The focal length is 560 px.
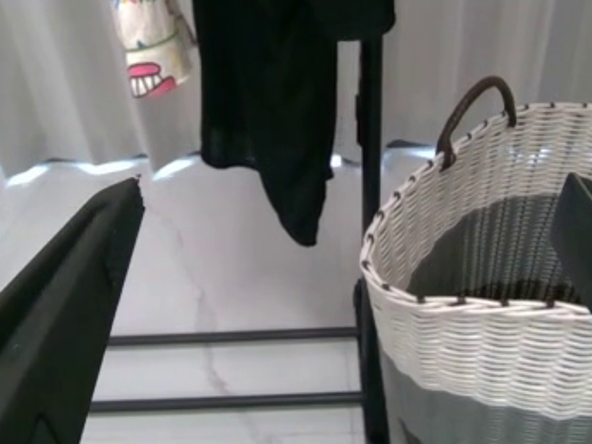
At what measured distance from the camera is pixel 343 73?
1.28 metres

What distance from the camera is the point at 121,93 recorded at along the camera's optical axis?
133.3 centimetres

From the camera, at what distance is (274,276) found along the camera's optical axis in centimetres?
115.2

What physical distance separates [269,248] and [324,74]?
621 millimetres

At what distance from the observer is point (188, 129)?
1383 mm

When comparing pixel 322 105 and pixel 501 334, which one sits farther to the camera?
pixel 322 105

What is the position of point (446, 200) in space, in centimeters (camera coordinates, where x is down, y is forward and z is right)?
(-2.8, 71.3, 19.6)

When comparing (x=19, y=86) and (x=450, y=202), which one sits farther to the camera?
(x=19, y=86)

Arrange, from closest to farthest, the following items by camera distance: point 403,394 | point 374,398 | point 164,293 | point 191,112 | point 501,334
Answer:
point 501,334
point 403,394
point 374,398
point 164,293
point 191,112

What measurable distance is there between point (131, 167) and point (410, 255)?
3.230 feet

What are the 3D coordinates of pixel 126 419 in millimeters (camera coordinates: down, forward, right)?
(316, 896, -271)

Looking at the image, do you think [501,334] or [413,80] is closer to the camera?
[501,334]

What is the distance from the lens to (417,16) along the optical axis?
4.036 ft

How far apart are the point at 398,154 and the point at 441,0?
0.40 m

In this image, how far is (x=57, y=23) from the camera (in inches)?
48.52

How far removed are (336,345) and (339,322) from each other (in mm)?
54

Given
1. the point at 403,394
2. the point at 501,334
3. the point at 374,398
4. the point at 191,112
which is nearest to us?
the point at 501,334

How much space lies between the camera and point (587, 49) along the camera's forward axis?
123.3 cm

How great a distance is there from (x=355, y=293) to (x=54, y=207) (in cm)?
79.0

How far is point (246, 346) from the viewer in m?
1.01

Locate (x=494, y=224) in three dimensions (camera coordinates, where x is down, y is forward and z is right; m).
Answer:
(0.004, 0.789, 0.287)

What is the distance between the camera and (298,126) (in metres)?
0.67

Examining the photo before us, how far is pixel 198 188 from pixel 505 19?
0.82 m
